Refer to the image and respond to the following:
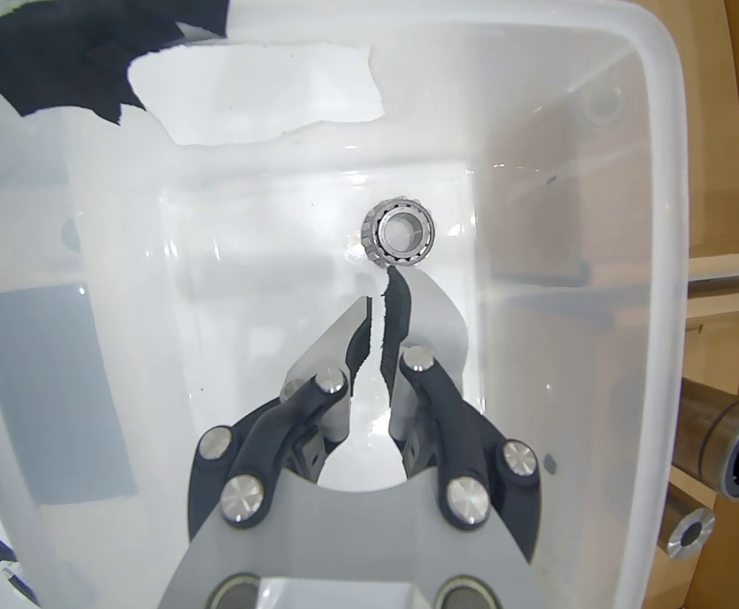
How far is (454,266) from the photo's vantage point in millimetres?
172

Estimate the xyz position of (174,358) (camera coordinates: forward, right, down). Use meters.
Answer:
(0.164, -0.108, 0.030)

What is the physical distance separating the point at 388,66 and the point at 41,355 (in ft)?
0.740

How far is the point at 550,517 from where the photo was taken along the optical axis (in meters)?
0.140

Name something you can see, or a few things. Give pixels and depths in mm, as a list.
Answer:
- bin (665, 224): 78 mm

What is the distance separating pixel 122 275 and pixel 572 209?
0.213m

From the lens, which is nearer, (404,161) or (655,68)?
(655,68)

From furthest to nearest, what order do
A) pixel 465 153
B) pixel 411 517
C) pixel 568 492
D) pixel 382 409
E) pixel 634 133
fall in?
pixel 382 409
pixel 465 153
pixel 568 492
pixel 634 133
pixel 411 517

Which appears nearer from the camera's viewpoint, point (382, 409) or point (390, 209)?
point (390, 209)

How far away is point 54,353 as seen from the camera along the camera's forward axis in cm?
15.8

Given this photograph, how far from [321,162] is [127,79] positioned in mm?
93

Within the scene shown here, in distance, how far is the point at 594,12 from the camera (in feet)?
0.223

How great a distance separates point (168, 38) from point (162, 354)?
150 mm

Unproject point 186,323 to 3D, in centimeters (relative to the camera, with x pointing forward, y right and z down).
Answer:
(16.2, -10.0, 1.1)

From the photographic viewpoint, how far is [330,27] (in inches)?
2.61

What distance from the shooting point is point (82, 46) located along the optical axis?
0.200 ft

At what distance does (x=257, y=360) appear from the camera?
6.66 inches

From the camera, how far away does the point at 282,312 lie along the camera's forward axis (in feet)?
0.547
